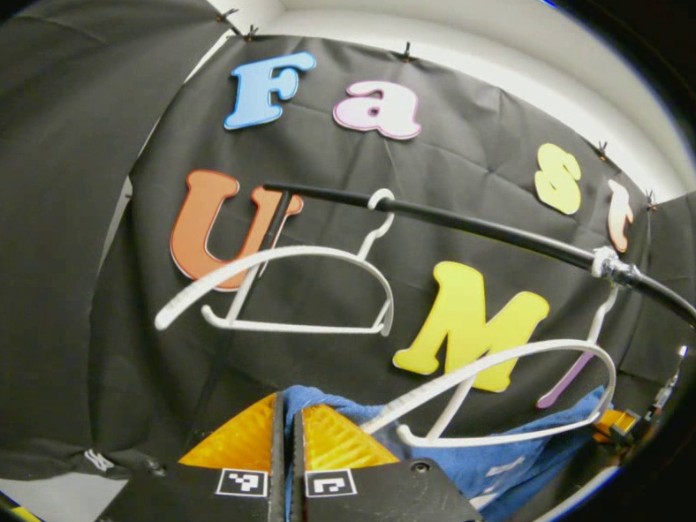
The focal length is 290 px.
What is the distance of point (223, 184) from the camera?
0.605 meters

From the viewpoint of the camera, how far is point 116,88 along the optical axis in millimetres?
374

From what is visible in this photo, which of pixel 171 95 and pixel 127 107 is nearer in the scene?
pixel 127 107

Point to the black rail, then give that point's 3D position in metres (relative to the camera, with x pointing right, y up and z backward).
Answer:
(487, 230), at (0.122, 0.030, -0.223)

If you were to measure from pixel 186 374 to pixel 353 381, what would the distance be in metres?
0.419

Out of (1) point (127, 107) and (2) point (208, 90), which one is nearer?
(1) point (127, 107)

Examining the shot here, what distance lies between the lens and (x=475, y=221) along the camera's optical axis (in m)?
0.230

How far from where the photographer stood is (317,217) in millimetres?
609

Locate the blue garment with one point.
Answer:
(504, 465)

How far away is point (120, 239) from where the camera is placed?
1.903 ft

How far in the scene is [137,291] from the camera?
0.580 meters

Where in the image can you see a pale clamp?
[606,261]

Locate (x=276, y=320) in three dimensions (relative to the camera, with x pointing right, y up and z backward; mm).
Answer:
(-150, -143, -570)

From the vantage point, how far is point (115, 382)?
55.7 cm

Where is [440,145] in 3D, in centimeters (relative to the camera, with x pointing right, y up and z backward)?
(23.9, 31.8, -61.8)

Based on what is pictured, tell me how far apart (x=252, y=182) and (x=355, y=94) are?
1.248ft

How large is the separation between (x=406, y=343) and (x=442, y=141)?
1.768 feet

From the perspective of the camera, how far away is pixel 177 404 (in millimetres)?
570

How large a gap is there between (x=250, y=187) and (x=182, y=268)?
274mm
